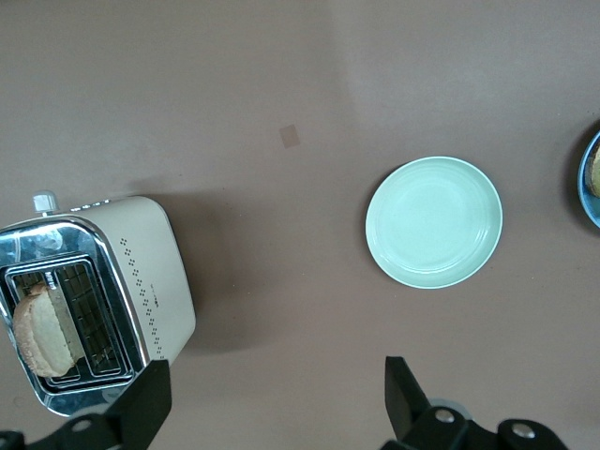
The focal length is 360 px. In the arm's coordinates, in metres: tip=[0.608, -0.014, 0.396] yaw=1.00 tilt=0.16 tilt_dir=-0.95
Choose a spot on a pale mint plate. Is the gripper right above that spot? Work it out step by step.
Pale mint plate: at (434, 215)
Where the gripper would land: (311, 207)
Offset right in the picture ≈ 0.186 m
Offset up in the picture ≈ -0.012 m
Picture right, in the arm's axes = (cos(yaw), sin(yaw)) = (cos(1.00), sin(1.00)) = (0.540, 0.841)
Picture up, in the arm's axes = (-sin(yaw), cos(yaw)) = (-0.841, 0.540)
Move = offset right · picture right + offset up · picture up = 0.186 · (0.540, 0.841) + (-0.012) · (-0.841, 0.540) = (0.111, 0.150) m
Target = tip + move = (0.608, -0.014) + (0.111, 0.150) = (0.719, 0.136) m
Distance to move = √(0.111² + 0.150²) = 0.187 m
Lined up (within 0.02 m)? 0.187 ≥ 0.02, so no
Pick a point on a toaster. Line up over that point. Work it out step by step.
Toaster: at (107, 253)
Where the gripper would land: (311, 207)
Offset right in the picture ≈ -0.218 m
Offset up in the picture ≈ -0.016 m
Picture right, in the arm's axes = (cos(yaw), sin(yaw)) = (cos(1.00), sin(1.00)) = (0.540, 0.841)
Picture up, in the arm's axes = (-sin(yaw), cos(yaw)) = (-0.841, 0.540)
Move = offset right · picture right + offset up · picture up = -0.218 · (0.540, 0.841) + (-0.016) · (-0.841, 0.540) = (-0.104, -0.192) m
Target = tip + move = (0.608, -0.014) + (-0.104, -0.192) = (0.504, -0.206) m
Distance to move = √((-0.104)² + (-0.192)²) = 0.218 m
Lined up to begin with (within 0.02 m)? 0.218 ≥ 0.02, so no
